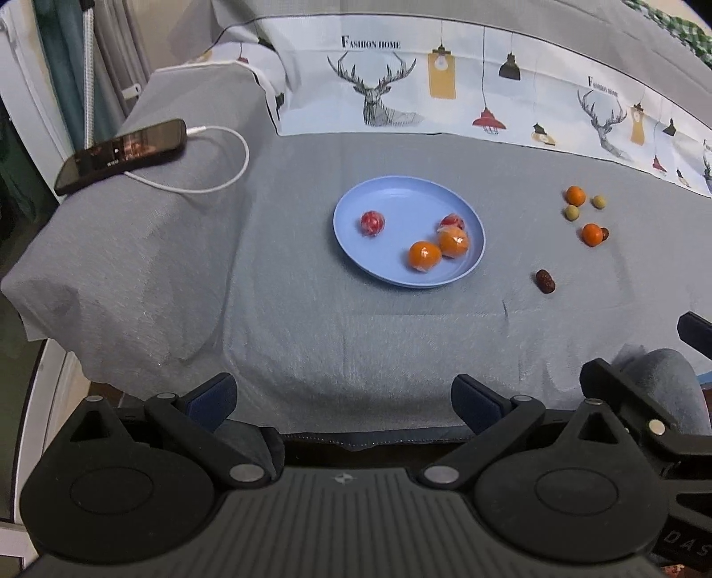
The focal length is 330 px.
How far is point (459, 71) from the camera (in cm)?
56.6
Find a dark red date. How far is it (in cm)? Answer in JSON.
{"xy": [545, 281], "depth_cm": 36.6}
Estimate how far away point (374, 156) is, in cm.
52.8
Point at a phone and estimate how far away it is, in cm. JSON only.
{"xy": [120, 155], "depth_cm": 26.7}
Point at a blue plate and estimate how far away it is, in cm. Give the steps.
Position in the image: (400, 195)
Edge pixels: (333, 221), (485, 243)
Size in pixels = √((485 - 333)² + (243 - 221)²) = 154 px
True size ≈ 19.6 cm
Depth = focal length · true size / size in pixels = 330 · 19.6 / 154 = 42.0 cm
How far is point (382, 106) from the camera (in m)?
0.598
